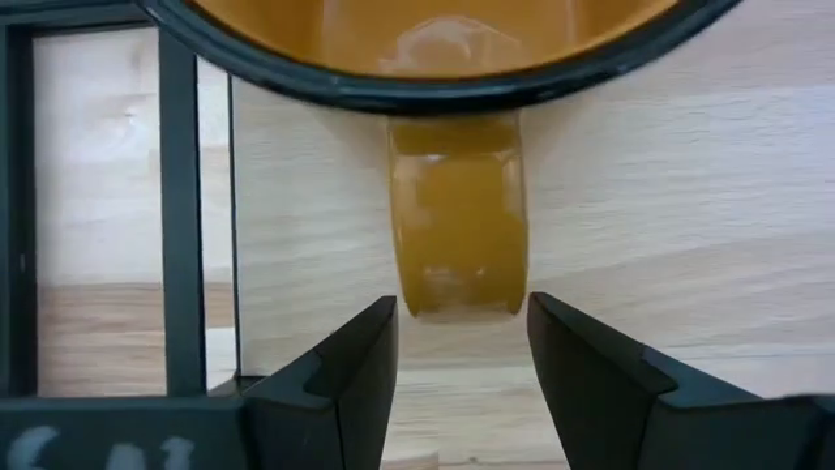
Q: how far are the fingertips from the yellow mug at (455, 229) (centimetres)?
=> 3.2 cm
